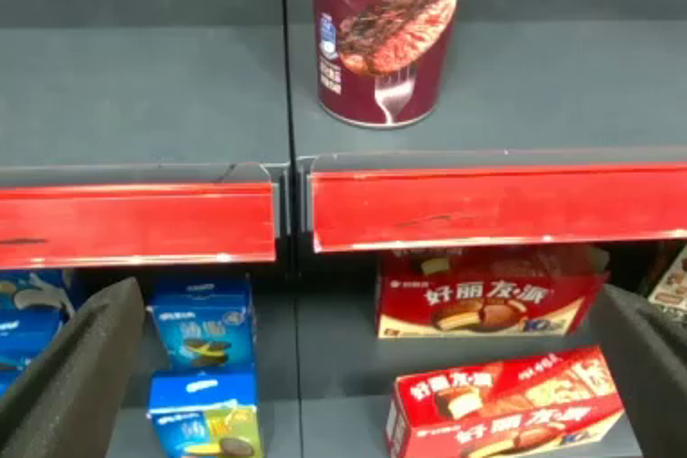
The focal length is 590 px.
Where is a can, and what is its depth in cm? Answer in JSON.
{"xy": [381, 33], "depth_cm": 25.1}
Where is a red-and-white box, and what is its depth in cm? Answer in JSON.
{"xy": [478, 415], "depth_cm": 48.7}
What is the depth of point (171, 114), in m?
0.313
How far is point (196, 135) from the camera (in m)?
0.300
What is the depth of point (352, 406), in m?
0.585
